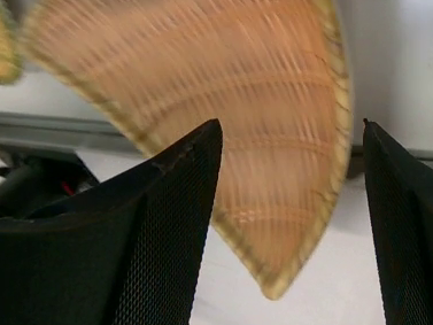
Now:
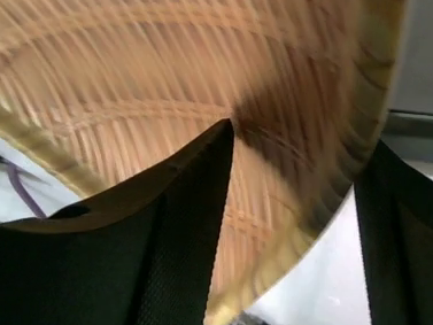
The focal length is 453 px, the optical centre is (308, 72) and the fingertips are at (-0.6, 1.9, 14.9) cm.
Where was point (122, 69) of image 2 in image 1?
[229, 118]
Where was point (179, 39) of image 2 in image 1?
[262, 94]
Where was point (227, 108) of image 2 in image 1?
[286, 135]
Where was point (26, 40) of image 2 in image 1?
[178, 101]
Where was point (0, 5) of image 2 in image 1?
[168, 79]
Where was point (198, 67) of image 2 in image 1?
[271, 111]
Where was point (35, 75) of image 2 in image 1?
[178, 123]
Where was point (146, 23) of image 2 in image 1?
[245, 86]
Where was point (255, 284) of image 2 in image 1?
[300, 256]
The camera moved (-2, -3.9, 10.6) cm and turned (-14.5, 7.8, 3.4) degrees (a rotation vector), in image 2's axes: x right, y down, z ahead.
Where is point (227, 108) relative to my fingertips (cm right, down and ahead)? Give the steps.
Same point in image 1: (286, 135)
Lens distortion: small
With the camera's turn undone = (286, 135) rotated by (14.5, -7.8, -3.4) degrees = (224, 23)
Disparity in y = 23 − 108 = -85 px
Pixels from centre = 23 − 72 = -49 px
Depth = (focal length × move down − pixels from centre × move ahead) ÷ disparity = (453 × (-3.9) − (-49) × 10.6) ÷ (-85) = (-1766.7 − (-519.4)) ÷ (-85) = -1247.3 ÷ (-85) = 14.7 cm
Right of the camera = (x − centre x) × depth ÷ focal length = (227 − 308) × 14.7 ÷ 453 = -2.6 cm
Down from the camera = (y − centre y) × depth ÷ focal length = (108 − 72) × 14.7 ÷ 453 = 1.2 cm
From the fingertips = (right, down, depth) − fingertips = (-2.6, 1.2, 14.7) − (-0.6, 1.9, 14.9) = (-2.0, -0.7, -0.2) cm
Is that point where the fingertips would close? maybe
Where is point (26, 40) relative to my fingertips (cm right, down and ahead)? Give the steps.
Same point in image 1: (178, 101)
Lens distortion: small
With the camera's turn undone = (178, 101) rotated by (14.5, -7.8, -3.4) degrees = (104, -6)
Disparity in x = 104 − 26 = 78 px
Pixels from centre = 104 − 308 = -204 px
Depth = (focal length × move right − pixels from centre × move ahead) ÷ disparity = (453 × (-2) − (-204) × 10.6) ÷ 78 = (-906 − (-2162.4)) ÷ 78 = 1256.4 ÷ 78 = 16.1 cm
Right of the camera = (x − centre x) × depth ÷ focal length = (26 − 308) × 16.1 ÷ 453 = -10.0 cm
Down from the camera = (y − centre y) × depth ÷ focal length = (40 − 72) × 16.1 ÷ 453 = -1.1 cm
From the fingertips = (right, down, depth) − fingertips = (-10.0, -1.1, 16.1) − (-0.6, 1.9, 14.9) = (-9.4, -3.0, 1.2) cm
Is that point where the fingertips would close? no
